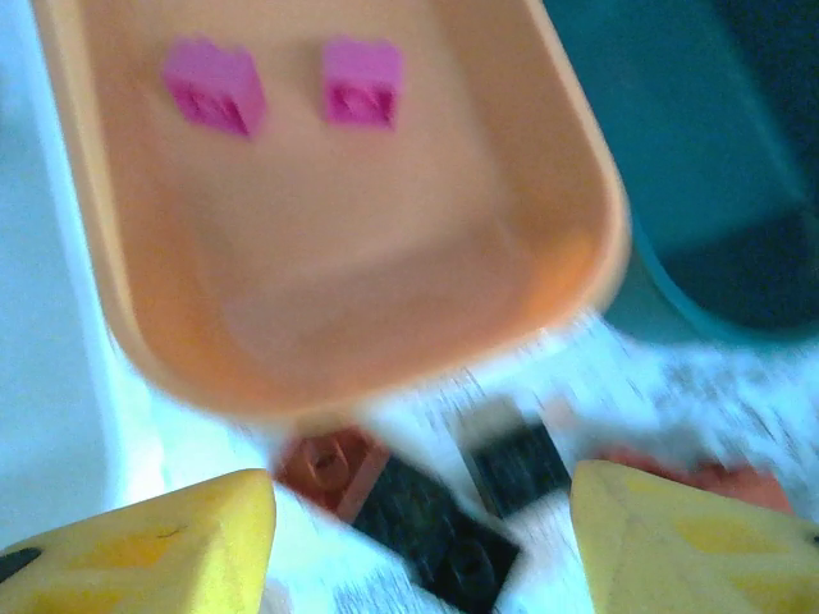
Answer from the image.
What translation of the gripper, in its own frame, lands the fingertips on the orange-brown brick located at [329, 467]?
left: 3.2 centimeters / down: 5.6 centimeters / forward: 6.5 centimeters
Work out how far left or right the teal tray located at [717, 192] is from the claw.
right: 15.2 centimeters
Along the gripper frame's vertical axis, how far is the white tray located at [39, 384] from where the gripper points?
down: 3.6 centimeters
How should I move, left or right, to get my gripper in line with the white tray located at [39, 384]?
left
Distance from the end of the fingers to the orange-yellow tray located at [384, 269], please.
13.2 centimeters
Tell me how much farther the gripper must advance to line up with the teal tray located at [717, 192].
18.4 centimeters
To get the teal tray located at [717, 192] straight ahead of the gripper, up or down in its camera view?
up
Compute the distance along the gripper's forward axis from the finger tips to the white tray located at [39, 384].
8.6 centimeters
